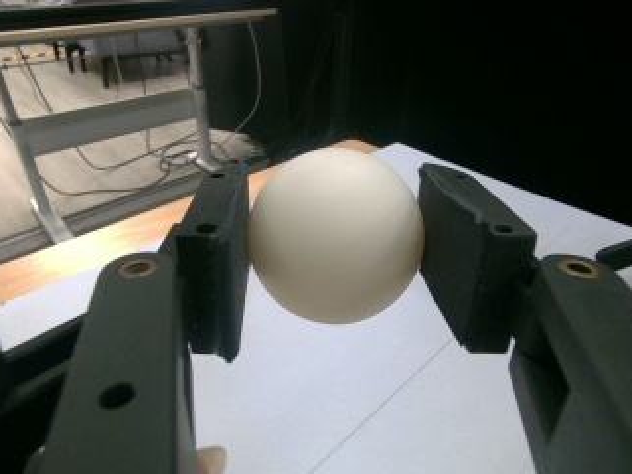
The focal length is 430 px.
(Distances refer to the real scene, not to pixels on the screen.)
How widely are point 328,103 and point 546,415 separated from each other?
5.905 ft

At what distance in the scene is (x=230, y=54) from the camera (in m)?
2.030

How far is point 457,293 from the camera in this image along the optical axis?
93 mm

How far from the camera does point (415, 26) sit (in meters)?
1.438

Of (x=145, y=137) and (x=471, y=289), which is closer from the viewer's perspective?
(x=471, y=289)

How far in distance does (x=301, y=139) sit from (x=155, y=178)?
29.73 inches

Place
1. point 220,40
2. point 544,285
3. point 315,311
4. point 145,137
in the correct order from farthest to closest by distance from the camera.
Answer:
point 145,137, point 220,40, point 315,311, point 544,285

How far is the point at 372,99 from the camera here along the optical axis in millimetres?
1683

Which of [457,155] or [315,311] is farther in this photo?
[457,155]

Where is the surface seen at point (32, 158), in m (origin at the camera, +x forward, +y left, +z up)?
(1.594, 1.081, 0.298)

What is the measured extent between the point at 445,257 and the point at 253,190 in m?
0.543

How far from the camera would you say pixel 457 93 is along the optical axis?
4.534 ft

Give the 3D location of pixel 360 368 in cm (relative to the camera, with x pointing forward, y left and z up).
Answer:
(33.9, -3.5, -10.4)

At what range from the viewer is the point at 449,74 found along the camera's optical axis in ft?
4.541

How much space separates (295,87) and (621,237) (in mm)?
1581

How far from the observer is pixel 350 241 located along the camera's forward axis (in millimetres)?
101

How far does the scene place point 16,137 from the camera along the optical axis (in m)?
1.534
